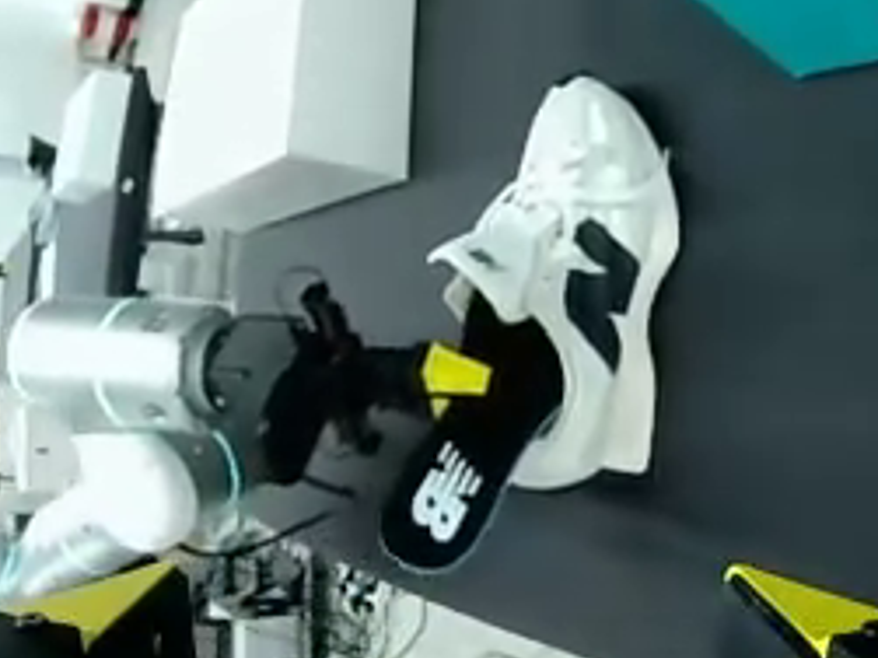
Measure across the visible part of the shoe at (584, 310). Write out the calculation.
Actual span ≈ 24.3 cm
Edge pixels: (525, 143), (641, 470)
Apparent span = √((641 - 525)² + (470 - 143)²) = 347 px
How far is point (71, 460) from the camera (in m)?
3.468
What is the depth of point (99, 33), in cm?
432.8
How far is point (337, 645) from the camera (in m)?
2.081
